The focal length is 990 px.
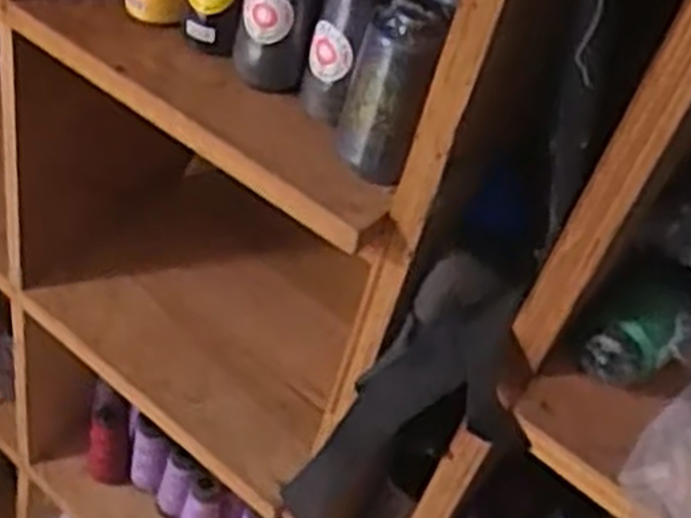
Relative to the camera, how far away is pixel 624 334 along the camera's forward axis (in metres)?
0.577

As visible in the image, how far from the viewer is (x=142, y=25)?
0.690m

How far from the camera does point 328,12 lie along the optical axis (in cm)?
59.9

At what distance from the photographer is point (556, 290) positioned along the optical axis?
550mm

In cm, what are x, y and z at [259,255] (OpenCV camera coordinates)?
(-8.8, -0.4, 98.4)

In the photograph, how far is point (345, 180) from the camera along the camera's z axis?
0.617 m

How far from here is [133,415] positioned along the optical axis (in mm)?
1083

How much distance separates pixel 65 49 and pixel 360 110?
8.44 inches

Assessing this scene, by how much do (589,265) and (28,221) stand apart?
1.771 feet

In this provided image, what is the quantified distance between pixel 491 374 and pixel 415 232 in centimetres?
9.1

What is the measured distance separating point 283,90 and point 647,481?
1.048 ft

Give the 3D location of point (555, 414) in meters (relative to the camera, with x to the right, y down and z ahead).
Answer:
(0.110, 0.084, 0.573)

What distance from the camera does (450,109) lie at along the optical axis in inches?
21.28

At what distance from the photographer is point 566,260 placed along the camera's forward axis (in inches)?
21.09

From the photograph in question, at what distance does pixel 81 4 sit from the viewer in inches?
26.94

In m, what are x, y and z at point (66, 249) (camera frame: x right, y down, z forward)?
(-0.266, -0.009, 0.915)
